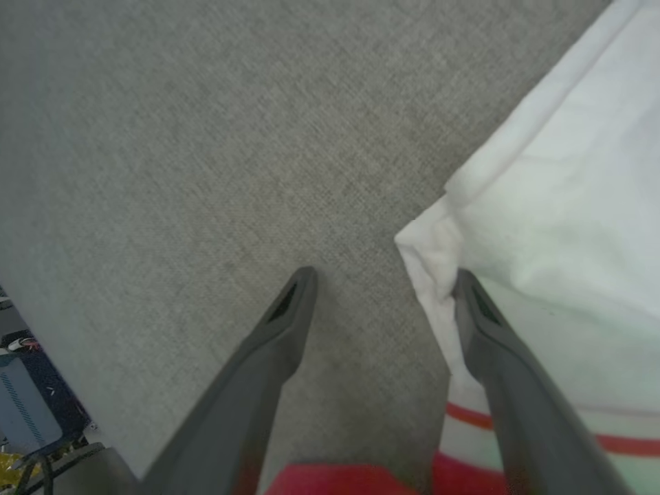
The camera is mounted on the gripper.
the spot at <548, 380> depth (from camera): 0.064 m
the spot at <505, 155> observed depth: 0.082 m
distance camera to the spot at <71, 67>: 0.132 m
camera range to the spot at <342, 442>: 0.111 m
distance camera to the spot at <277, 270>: 0.110 m
